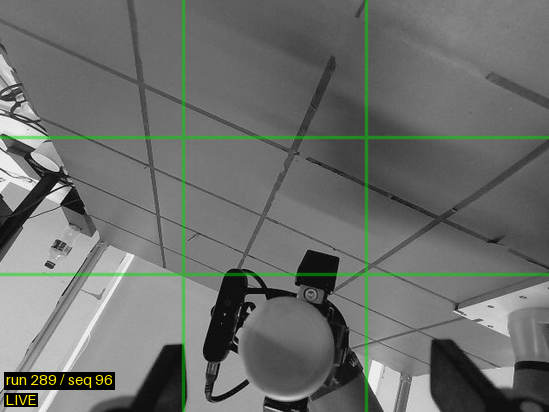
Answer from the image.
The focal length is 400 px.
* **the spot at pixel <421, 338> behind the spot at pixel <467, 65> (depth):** 69.6 centimetres.
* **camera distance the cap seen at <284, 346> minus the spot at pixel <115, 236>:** -112.5 centimetres.
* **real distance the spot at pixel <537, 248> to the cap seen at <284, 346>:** 54.1 centimetres.
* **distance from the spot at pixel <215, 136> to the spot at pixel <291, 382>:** 50.1 centimetres.
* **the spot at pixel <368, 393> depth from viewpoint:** 45.1 centimetres.
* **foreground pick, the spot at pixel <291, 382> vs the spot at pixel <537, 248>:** The spot at pixel <291, 382>.
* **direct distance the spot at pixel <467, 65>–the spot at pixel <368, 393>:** 35.8 centimetres.
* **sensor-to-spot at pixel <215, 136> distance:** 62.7 centimetres.
